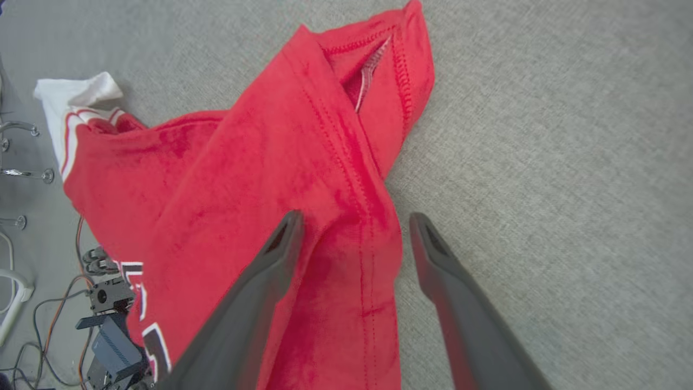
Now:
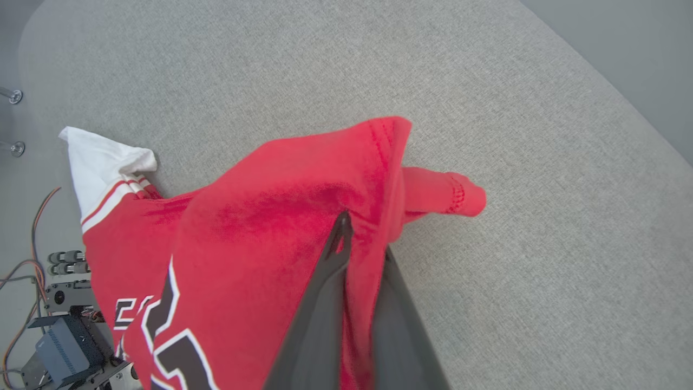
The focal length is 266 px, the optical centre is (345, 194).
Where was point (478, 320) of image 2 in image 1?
[580, 156]
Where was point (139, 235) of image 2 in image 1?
[110, 157]
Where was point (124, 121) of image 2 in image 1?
[91, 61]
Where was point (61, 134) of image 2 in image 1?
[36, 93]
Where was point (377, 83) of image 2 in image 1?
out of view
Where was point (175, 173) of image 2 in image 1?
[147, 93]
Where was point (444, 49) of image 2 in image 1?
out of view
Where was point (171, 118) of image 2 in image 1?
[133, 35]
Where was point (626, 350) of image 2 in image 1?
out of view
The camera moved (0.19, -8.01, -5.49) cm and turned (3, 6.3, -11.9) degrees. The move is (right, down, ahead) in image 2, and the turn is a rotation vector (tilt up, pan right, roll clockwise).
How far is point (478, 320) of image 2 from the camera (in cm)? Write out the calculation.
Match in image 1: (580, 156)
Lens distortion: small
Corrected for the turn = (580, 156) rotated by (-3, -6.3, 11.9) degrees = (533, 215)
Parallax in y = 215 - 320 = -105 px
Pixels from centre = 215 - 194 = 21 px
Depth = (focal length * move down - pixels from centre * move ahead) / parallax = (266 * (-8.01) - 21 * (-5.49)) / (-105) = (-2130.66 - (-115.29)) / (-105) = -2015.37 / (-105) = 19.2 cm
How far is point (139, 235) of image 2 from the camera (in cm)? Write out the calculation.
Match in image 1: (110, 157)
Lens distortion: too large to triangulate
Estimated depth: about 20.5 cm
